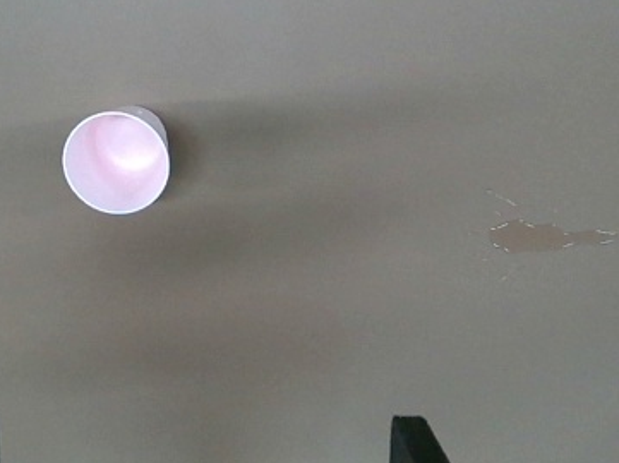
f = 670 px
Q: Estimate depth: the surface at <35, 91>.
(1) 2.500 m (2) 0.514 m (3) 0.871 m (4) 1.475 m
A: 2
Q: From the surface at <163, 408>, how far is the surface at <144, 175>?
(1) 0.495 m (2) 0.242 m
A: 2
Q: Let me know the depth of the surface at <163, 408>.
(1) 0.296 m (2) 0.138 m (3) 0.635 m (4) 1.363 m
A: 3
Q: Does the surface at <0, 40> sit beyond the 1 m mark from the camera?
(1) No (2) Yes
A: 1
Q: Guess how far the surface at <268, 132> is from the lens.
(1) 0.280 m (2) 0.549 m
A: 2
